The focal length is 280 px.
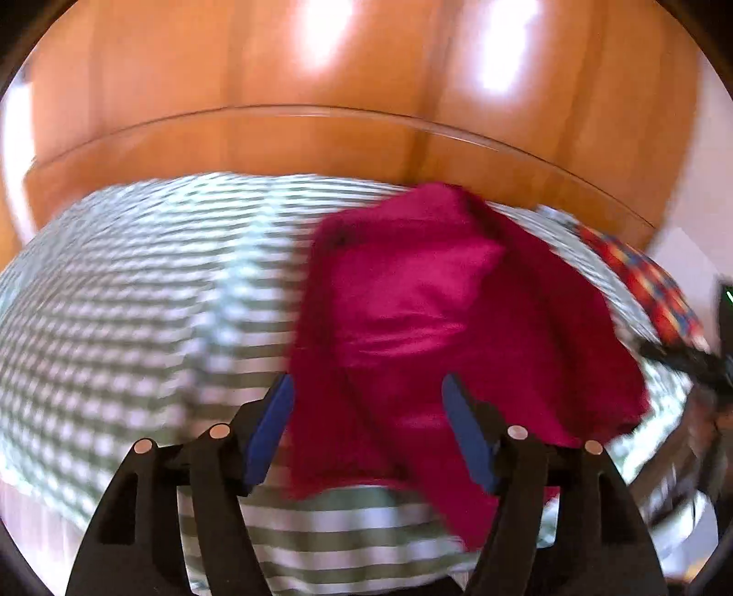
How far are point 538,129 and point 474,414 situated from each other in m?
0.733

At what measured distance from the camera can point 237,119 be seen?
0.448m

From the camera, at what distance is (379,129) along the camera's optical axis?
50.5cm

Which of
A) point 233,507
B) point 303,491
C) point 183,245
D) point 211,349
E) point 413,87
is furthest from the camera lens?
point 413,87

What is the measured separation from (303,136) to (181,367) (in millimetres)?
518

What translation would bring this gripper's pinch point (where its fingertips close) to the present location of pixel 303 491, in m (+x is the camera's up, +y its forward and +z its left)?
(-0.070, 0.001, 0.035)

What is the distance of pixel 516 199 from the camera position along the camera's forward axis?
0.637 meters

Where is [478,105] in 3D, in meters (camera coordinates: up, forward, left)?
(0.442, 0.463, -0.247)

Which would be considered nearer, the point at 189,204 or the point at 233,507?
the point at 233,507

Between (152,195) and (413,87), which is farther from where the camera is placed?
(413,87)

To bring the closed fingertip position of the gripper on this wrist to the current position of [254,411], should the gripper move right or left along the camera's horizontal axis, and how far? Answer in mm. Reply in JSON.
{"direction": "left", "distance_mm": 37}

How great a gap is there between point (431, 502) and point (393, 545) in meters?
0.035

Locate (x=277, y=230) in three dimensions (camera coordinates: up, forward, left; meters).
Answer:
(0.094, 0.326, 0.109)

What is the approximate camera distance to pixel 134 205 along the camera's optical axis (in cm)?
34.2

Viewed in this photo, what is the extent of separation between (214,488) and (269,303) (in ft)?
0.665

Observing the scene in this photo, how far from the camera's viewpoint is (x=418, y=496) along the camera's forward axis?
138 millimetres

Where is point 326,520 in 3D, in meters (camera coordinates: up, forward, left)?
(-0.118, 0.122, 0.022)

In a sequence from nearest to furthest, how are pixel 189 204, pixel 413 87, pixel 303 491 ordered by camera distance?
pixel 303 491, pixel 189 204, pixel 413 87

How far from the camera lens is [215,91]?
15.28 inches

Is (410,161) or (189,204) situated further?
(410,161)

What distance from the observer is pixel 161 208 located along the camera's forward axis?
0.347 m

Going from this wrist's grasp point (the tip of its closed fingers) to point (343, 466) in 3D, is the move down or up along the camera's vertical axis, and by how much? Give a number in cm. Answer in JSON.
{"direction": "down", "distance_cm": 5.7}

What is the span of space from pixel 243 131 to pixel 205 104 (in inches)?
4.63

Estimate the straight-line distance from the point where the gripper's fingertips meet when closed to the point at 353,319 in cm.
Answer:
8.9

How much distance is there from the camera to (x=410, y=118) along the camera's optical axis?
490 mm

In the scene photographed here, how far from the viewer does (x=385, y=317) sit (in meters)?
0.215

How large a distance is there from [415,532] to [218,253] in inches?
12.16
